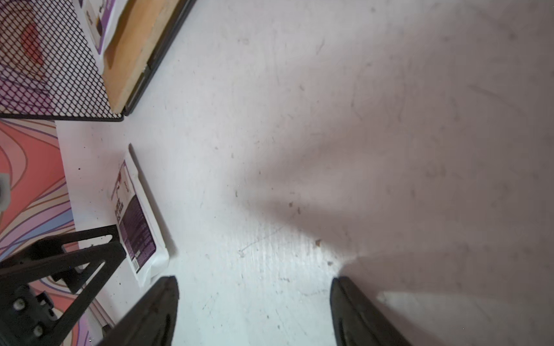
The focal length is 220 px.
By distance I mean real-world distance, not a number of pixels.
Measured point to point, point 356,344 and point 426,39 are 10cm apart.
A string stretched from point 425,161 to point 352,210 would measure 3cm.
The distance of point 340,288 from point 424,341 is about 3cm.
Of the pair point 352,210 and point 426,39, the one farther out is point 352,210.
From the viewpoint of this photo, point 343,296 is 9cm away.
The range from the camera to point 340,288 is 9cm.
